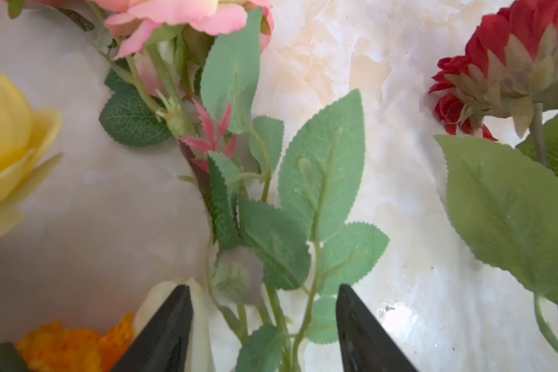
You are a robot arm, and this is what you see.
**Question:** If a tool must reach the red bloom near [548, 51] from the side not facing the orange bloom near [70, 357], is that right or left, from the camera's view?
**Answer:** right

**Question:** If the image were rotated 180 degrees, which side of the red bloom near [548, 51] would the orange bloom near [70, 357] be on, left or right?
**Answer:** right

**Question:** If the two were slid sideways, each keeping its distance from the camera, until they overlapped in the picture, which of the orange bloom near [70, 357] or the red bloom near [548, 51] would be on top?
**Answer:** the orange bloom

